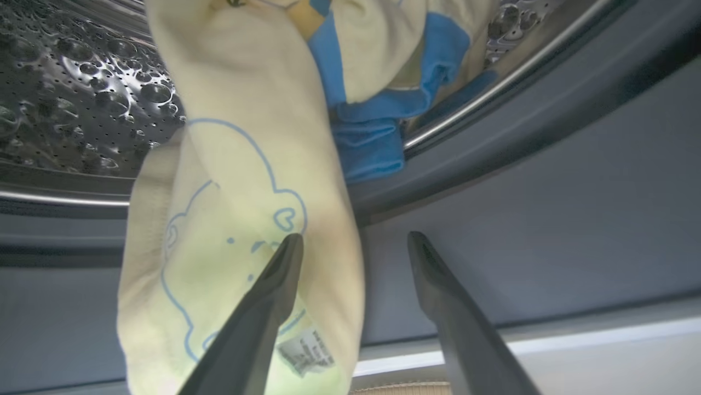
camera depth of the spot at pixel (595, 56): 7.3 centimeters
